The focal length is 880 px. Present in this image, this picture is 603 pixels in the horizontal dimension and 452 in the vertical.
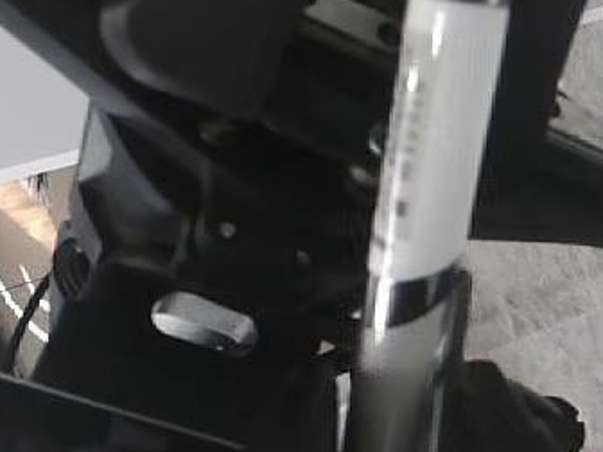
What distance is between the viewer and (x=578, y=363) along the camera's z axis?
1.236 meters

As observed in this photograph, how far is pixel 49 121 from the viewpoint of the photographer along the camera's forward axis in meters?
1.114

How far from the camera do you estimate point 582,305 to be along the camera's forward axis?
119.4 cm

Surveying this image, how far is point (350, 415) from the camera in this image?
0.103 meters

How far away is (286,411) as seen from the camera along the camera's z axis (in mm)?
103

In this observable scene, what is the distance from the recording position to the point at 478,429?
0.095 meters

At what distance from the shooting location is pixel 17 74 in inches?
43.23

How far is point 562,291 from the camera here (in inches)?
48.96
